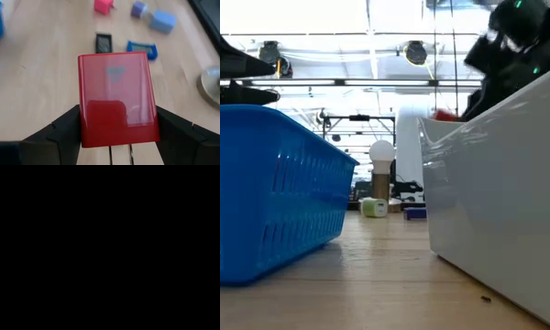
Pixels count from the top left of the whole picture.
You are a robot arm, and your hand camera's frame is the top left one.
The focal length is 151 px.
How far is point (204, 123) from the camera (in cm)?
25.6
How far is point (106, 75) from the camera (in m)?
0.089
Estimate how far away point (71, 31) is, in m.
0.333
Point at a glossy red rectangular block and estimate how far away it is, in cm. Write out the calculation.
Position in the image: (117, 96)
Edge pixels: (114, 53), (120, 143)
Size in pixels = √((120 − 114)² + (143 − 53)²) = 90 px
Physical size ≈ 5.2 cm
Depth = focal length × physical size ÷ size in pixels = 151 × 5.2 ÷ 90 = 8.7 cm
